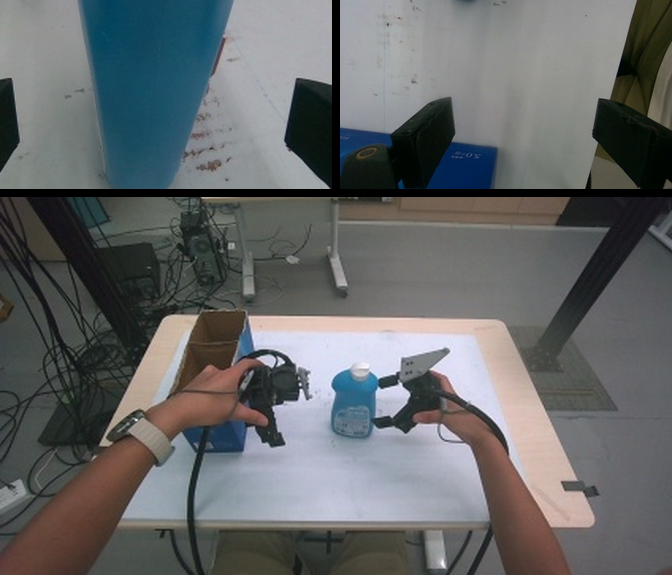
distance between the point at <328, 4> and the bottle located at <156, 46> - 292mm.
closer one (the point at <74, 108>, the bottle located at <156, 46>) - The bottle located at <156, 46>.
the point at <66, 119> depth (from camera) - 194mm.
